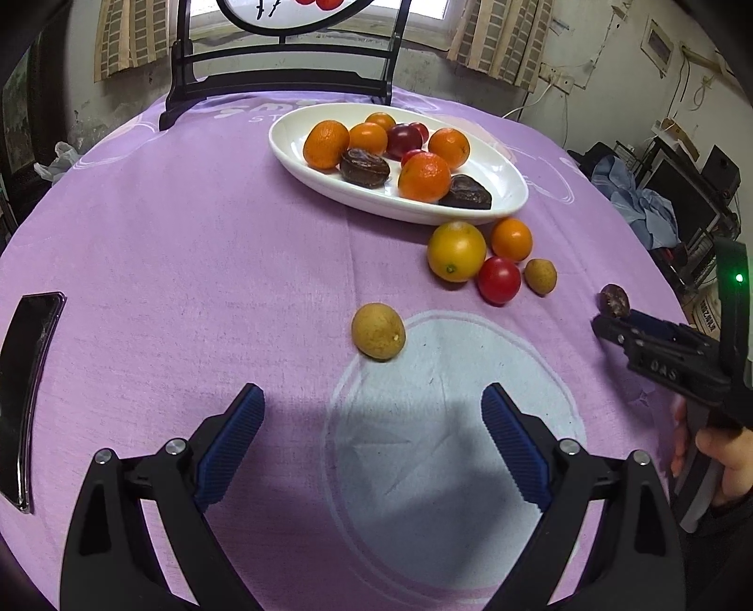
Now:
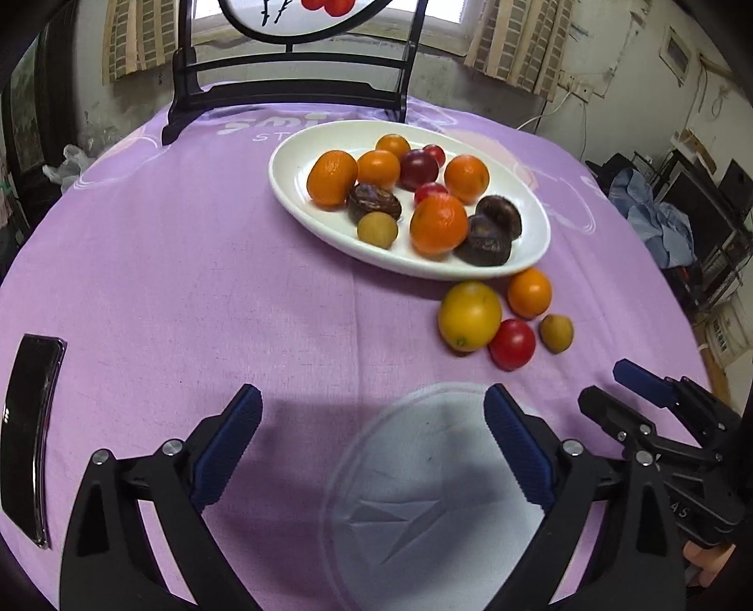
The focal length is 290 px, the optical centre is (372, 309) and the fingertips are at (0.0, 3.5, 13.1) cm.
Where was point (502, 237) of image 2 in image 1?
[483, 191]
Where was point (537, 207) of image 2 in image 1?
[515, 172]
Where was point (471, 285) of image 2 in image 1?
[456, 222]
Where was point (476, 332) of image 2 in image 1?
[464, 260]
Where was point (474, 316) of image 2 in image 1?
[461, 247]
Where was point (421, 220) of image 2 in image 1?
[408, 174]
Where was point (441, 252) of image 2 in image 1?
[427, 202]
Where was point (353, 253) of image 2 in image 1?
[347, 199]
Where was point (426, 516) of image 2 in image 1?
[430, 438]
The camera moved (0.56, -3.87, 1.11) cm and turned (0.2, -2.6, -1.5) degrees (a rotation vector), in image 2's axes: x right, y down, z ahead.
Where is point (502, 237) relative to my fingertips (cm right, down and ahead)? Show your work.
In image 1: (483, 191)
Lens distortion: too large to triangulate
Depth ≈ 19.4 cm
Right of the camera ≈ 9.7 cm
Down from the camera ≈ -5.4 cm
From the fingertips = (right, down, depth) - fingertips = (9.7, -5.4, 19.4) - (0.0, 3.5, 13.1) = (9.7, -8.9, 6.3) cm
Between the fingers? no
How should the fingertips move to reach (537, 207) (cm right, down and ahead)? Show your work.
In image 1: (515, 172)
Lens distortion: too large to triangulate
Depth ≈ 24.1 cm
Right of the camera ≈ 16.4 cm
Down from the camera ≈ -10.2 cm
From the fingertips = (right, down, depth) - fingertips = (16.4, -10.2, 24.1) - (0.0, 3.5, 13.1) = (16.4, -13.7, 11.0) cm
Between the fingers? no
